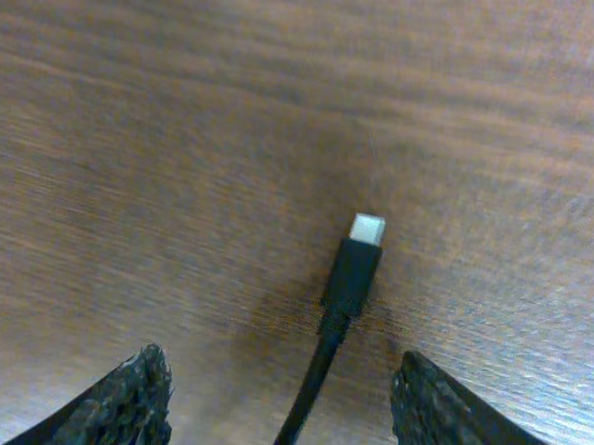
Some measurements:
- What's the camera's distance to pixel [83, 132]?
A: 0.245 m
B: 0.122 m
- B
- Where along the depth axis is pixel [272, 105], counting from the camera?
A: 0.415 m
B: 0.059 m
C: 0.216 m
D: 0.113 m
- D
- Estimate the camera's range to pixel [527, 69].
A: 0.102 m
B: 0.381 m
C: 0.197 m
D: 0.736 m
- A
